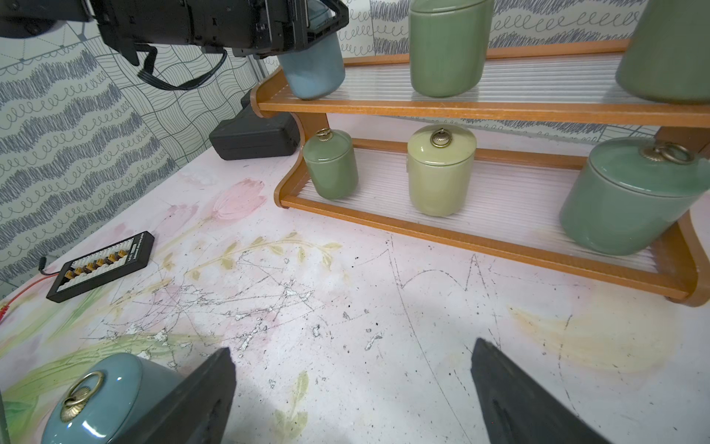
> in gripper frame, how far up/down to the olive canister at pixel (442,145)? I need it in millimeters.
Up by 30 mm.
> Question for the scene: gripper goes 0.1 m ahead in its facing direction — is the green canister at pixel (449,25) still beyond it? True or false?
True.
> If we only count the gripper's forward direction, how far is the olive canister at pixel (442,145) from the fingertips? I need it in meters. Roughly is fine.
0.23 m.
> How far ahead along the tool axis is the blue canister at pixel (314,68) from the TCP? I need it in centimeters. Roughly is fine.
27 cm.
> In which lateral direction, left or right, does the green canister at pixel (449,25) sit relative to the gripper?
Right.
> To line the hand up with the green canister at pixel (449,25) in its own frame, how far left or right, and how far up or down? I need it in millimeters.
Right by 83 mm and up by 130 mm.
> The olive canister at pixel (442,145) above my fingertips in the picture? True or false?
True.
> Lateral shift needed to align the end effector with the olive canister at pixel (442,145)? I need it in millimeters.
Right by 101 mm.
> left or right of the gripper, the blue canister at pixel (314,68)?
Left.
